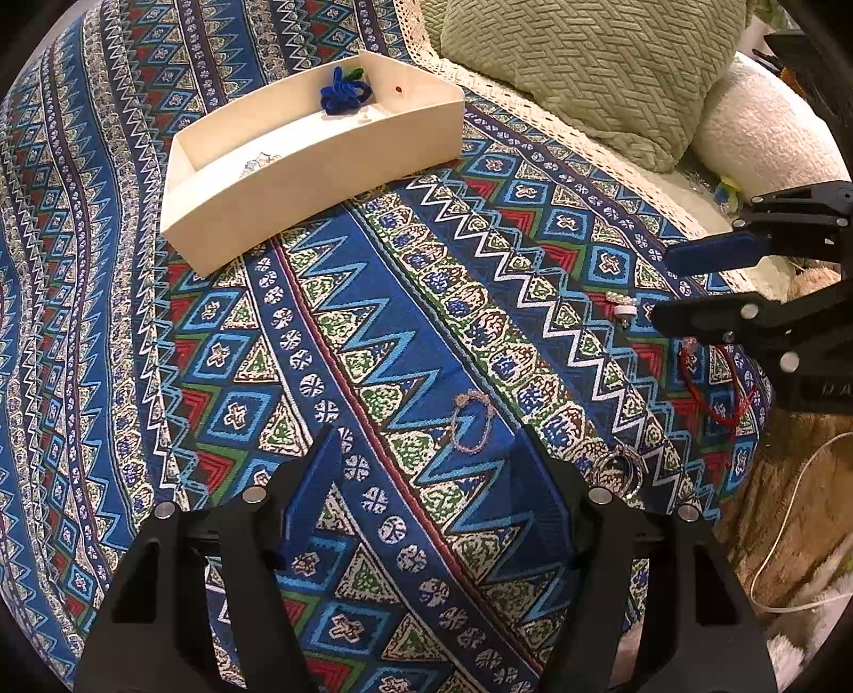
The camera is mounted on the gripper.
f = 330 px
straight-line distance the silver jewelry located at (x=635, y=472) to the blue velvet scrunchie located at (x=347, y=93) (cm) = 35.3
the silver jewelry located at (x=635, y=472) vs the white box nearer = silver jewelry
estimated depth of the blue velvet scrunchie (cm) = 23.0
